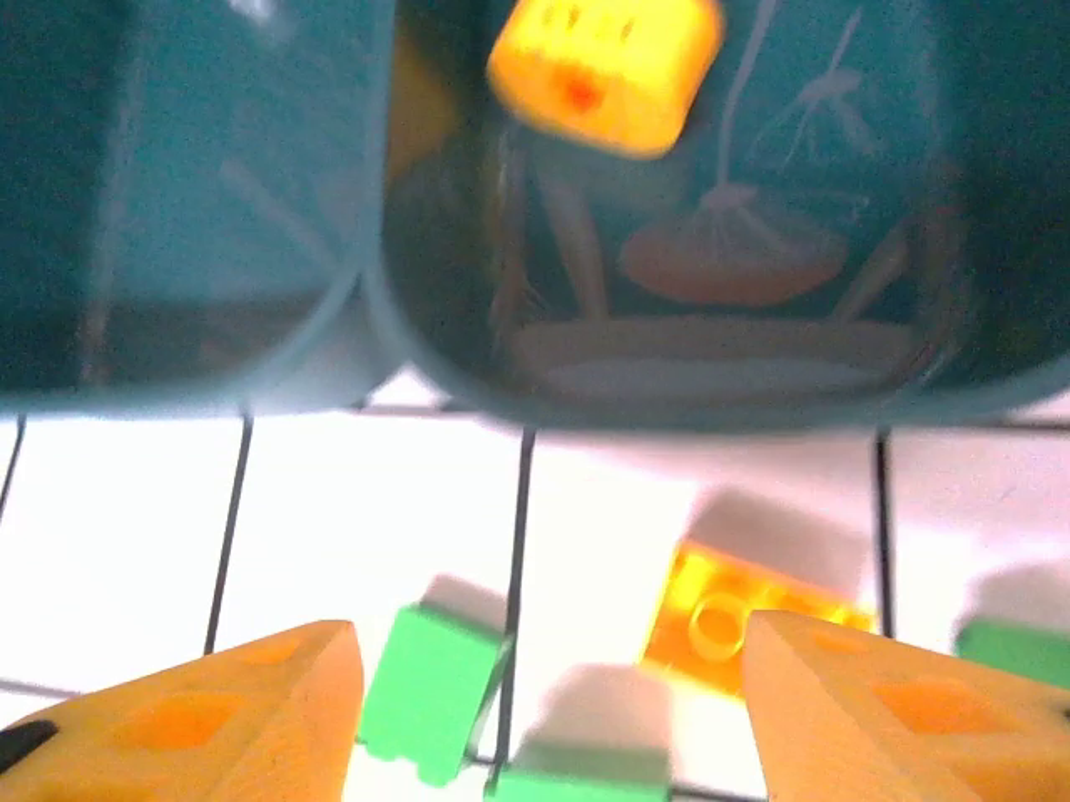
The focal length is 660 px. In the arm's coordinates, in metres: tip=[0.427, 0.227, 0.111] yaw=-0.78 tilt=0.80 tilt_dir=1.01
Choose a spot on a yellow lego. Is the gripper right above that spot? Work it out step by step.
Yellow lego: pixel (606, 59)
Where the gripper would land: (626, 635)
Offset right in the picture: about 0.010 m (as if seen from straight overhead; perspective puts the point's pixel left of the landing spot)
Offset up in the picture: about 0.149 m
Picture right, in the arm's axes = (cos(yaw), sin(yaw)) = (cos(-0.78), sin(-0.78)) = (0.711, -0.703)
Picture up, in the arm's axes = (-sin(yaw), cos(yaw)) = (0.703, 0.711)
Move = offset right * picture right + offset up * picture up = 0.010 * (0.711, -0.703) + 0.149 * (0.703, 0.711) = (0.112, 0.099) m
New position = tip + move = (0.427, 0.227) + (0.112, 0.099) = (0.539, 0.326) m
Distance to move = sqrt(0.112^2 + 0.099^2) = 0.149 m
Lined up (within 0.02 m)? 0.149 >= 0.02, so no
